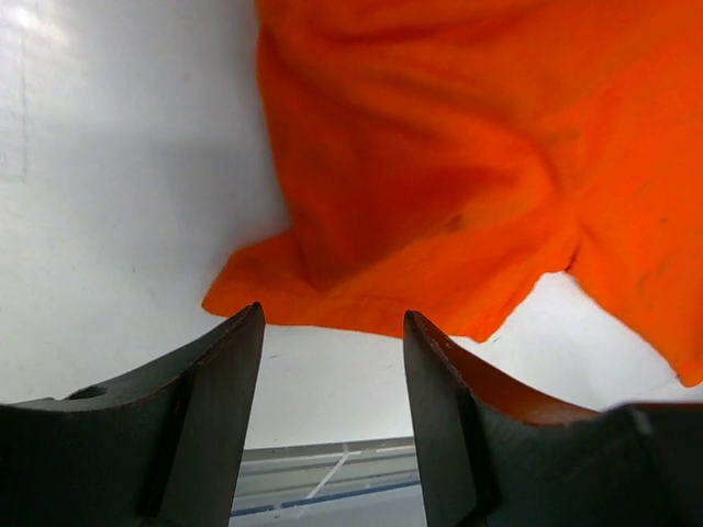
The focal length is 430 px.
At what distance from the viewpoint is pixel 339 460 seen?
30.8 centimetres

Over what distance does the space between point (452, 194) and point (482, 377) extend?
0.090m

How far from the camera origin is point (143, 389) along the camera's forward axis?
0.252 ft

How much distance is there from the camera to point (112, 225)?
0.457 feet

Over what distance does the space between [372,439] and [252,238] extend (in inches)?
8.11

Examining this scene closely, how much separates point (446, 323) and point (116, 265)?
0.153 metres

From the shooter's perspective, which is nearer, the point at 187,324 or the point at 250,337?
the point at 250,337

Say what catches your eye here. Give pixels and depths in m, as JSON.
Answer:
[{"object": "sleeve", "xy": [363, 286], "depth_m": 0.184}]

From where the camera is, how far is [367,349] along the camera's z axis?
23.2 centimetres

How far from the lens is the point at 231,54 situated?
11.8 centimetres

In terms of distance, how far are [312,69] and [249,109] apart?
0.087 ft

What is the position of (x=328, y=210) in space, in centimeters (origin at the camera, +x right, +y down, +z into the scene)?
(-0.8, -2.0, 15.7)

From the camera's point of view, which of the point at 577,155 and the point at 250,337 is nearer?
the point at 250,337

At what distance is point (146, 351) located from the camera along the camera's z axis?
181 millimetres

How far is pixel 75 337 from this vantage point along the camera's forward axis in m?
0.164

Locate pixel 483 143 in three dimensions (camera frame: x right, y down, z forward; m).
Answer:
(0.051, -0.047, 0.162)

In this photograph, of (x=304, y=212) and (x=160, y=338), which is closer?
(x=304, y=212)

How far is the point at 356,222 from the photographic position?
0.162 metres
